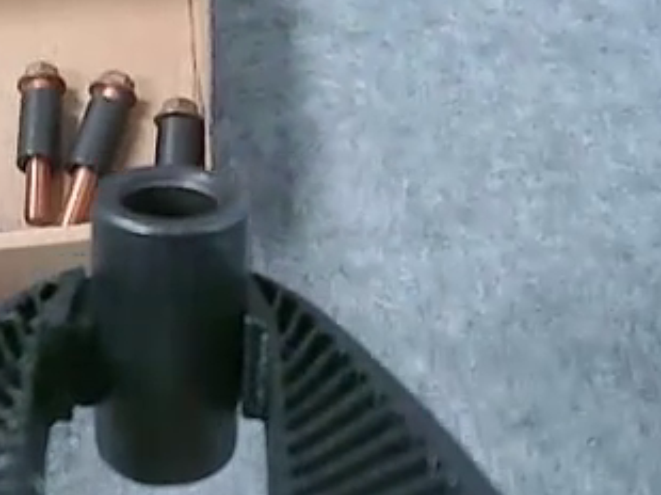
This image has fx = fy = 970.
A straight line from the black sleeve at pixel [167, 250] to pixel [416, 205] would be 0.26 m long.
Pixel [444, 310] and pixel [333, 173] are 0.07 m apart.
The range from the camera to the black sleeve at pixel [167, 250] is 0.12 m.
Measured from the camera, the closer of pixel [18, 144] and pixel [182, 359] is pixel [182, 359].
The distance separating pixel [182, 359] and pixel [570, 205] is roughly 0.27 m.
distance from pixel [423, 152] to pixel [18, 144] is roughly 0.16 m
